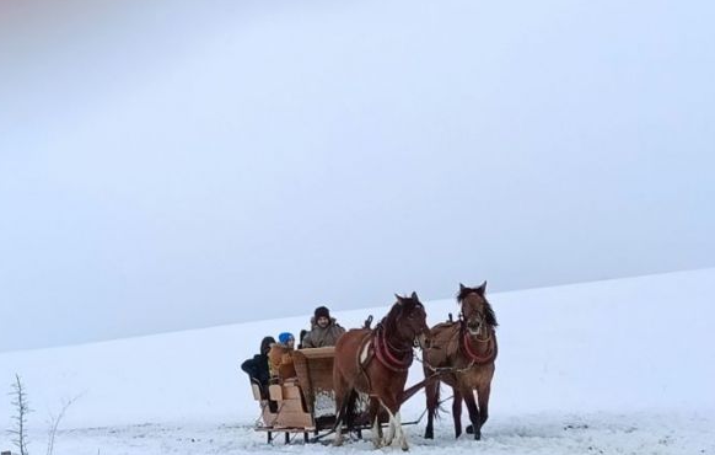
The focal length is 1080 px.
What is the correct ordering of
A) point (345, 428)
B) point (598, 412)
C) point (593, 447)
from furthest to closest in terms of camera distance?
1. point (598, 412)
2. point (345, 428)
3. point (593, 447)

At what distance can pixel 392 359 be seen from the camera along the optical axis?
13.3 metres

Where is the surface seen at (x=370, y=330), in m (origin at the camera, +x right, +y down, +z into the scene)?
(0.17, 1.35, 14.16)

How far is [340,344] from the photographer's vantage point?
47.7ft

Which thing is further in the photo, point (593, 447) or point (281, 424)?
point (281, 424)

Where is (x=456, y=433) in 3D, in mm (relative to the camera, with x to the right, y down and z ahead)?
(1321, 2751, 14405)

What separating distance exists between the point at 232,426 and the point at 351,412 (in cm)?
625

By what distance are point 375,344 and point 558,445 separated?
2.53 meters

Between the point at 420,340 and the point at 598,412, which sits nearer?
the point at 420,340

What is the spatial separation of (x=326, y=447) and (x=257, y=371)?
263cm

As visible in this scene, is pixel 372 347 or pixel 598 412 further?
pixel 598 412

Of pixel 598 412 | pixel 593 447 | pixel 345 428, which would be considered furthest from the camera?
pixel 598 412

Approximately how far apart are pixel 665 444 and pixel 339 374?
428cm

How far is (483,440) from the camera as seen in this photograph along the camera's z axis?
538 inches

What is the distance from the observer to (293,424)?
1540cm

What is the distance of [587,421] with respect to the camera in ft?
53.2

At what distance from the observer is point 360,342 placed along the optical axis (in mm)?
14071

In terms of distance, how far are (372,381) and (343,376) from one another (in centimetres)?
89

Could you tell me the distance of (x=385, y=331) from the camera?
13400 mm

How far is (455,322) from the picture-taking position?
600 inches

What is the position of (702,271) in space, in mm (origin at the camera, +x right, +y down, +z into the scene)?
(17465, 2215, 54685)

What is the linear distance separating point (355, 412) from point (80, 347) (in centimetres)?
5404

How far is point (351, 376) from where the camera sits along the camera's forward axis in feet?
46.5
